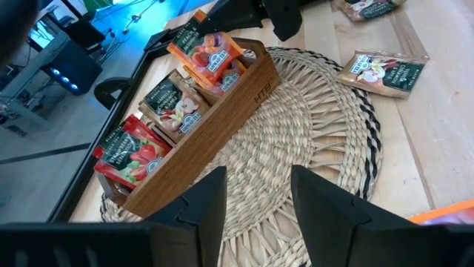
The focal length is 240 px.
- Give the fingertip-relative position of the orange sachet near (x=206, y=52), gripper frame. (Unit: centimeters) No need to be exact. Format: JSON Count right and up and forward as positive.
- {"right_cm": -5, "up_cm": 5, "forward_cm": 22}
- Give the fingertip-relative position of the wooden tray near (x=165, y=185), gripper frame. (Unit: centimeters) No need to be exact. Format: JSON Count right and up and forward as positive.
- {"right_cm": -9, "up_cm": -9, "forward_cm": 14}
